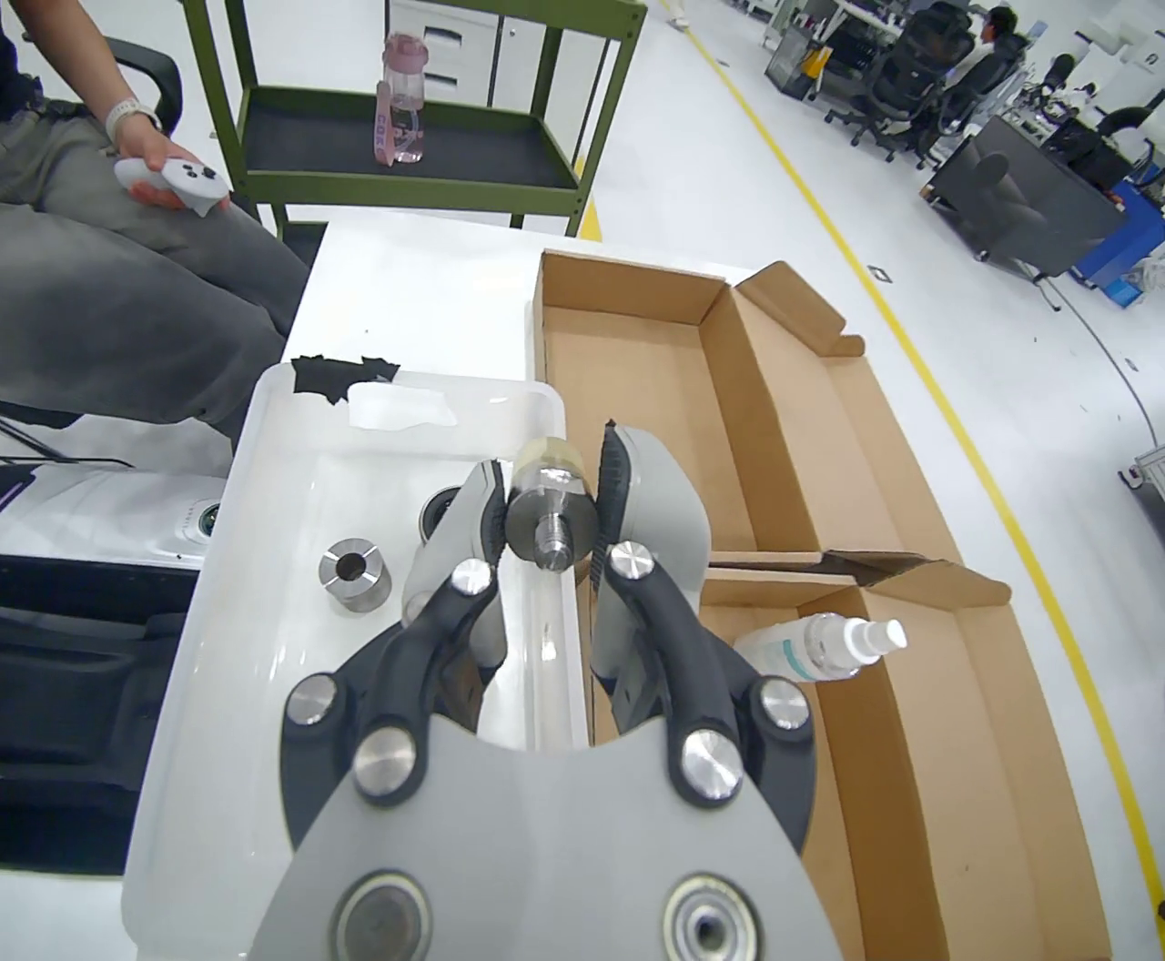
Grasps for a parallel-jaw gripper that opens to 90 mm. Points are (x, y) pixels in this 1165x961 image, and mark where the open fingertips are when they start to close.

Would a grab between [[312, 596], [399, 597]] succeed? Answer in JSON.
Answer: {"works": true}

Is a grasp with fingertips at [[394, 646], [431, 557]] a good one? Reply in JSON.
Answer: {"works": false, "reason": "misses"}

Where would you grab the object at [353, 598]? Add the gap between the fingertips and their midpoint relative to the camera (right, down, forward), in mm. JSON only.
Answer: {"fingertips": [[319, 608], [398, 551]], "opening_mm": 60, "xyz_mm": [-143, 80, 298]}

